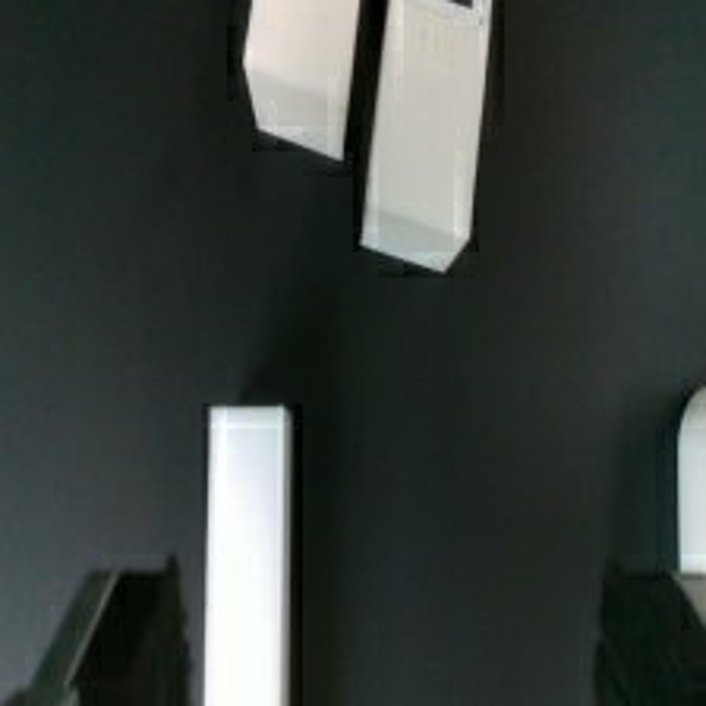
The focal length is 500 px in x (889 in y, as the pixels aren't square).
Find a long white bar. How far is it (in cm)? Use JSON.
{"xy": [247, 445], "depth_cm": 13.9}
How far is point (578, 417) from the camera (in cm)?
17.7
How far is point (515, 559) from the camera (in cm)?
17.2
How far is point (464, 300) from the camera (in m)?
0.177
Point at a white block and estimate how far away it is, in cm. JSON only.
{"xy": [436, 55], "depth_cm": 15.0}
